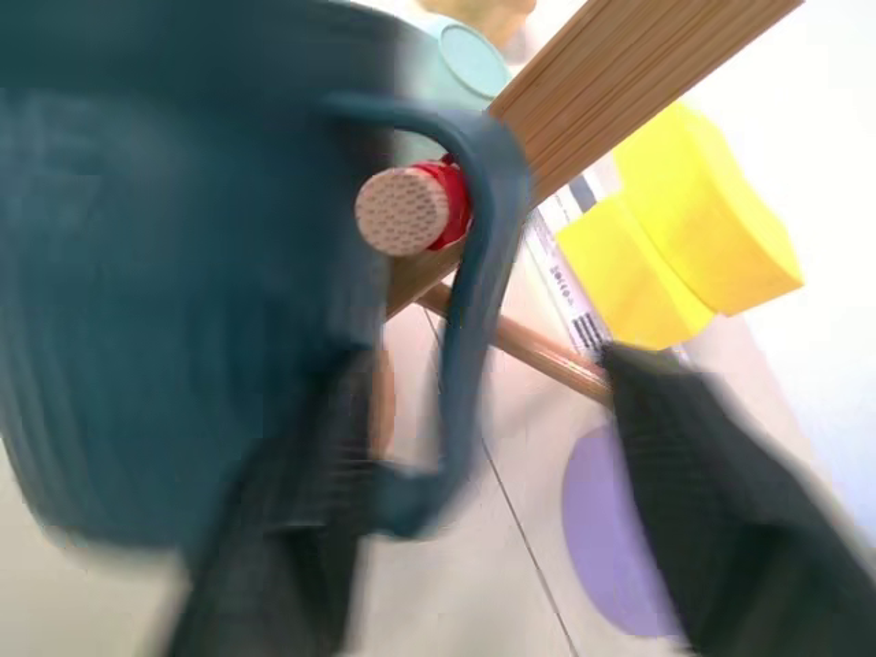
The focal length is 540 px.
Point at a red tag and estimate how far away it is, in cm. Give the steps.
Position in the image: (441, 203)
Opposite edges: (357, 223), (469, 196)
Size in the image = sqrt((469 - 357)^2 + (223 - 196)^2) = 115 px
Real size: about 1.7 cm
Distance from the camera = focal length * real size / size in the image = 540 * 1.7 / 115 = 8.0 cm
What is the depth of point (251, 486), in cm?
6.7
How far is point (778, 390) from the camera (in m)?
0.52
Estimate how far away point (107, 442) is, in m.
0.09
